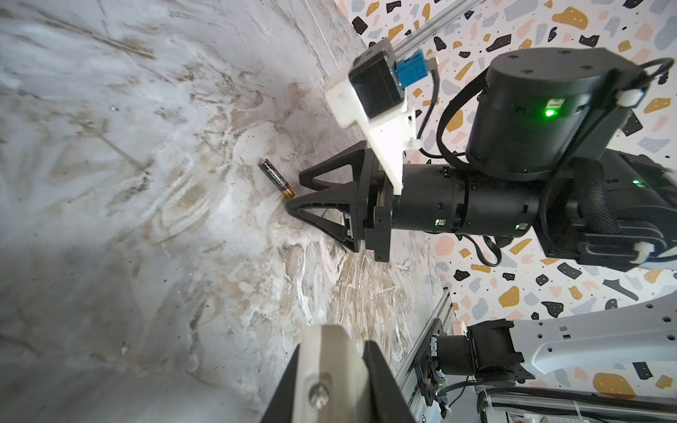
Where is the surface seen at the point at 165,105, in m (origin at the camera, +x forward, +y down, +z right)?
(0.166, -0.076, -0.117)

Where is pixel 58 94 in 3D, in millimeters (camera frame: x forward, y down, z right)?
(122, -62, -142)

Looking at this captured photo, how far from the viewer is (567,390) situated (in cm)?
57.8

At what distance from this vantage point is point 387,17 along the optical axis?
0.670 metres

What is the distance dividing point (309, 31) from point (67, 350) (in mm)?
456

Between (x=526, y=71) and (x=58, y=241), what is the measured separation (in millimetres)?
252

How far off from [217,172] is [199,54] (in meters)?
0.100

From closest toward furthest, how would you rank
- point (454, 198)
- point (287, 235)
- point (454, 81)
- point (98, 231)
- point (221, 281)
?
point (98, 231)
point (221, 281)
point (454, 198)
point (287, 235)
point (454, 81)

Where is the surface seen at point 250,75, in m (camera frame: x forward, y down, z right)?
(0.246, -0.142, -0.086)

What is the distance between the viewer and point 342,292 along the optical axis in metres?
0.279

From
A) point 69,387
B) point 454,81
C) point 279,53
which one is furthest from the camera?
point 454,81

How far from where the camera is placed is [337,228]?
9.09 inches

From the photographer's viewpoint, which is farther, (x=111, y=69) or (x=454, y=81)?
(x=454, y=81)

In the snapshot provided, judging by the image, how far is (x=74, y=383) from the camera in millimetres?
102

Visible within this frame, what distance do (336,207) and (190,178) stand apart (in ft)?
0.358

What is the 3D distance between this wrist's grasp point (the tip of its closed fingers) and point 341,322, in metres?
0.178

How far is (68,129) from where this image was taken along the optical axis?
12.2 cm

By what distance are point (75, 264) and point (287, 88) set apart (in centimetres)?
26.2

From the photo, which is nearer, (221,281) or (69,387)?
(69,387)

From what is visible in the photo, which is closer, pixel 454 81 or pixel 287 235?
pixel 287 235

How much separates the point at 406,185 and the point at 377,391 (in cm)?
15.7

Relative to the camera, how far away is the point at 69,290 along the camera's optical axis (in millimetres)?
108

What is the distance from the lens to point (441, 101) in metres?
0.733

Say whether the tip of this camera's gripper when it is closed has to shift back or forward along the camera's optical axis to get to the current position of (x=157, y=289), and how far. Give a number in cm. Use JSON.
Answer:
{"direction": "forward", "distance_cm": 4.1}

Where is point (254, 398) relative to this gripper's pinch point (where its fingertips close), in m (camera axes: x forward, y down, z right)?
(0.069, 0.062, -0.054)

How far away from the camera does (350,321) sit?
0.277 metres

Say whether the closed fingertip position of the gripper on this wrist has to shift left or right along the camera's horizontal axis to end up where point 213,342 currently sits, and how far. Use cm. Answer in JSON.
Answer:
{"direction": "left", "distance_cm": 7.6}
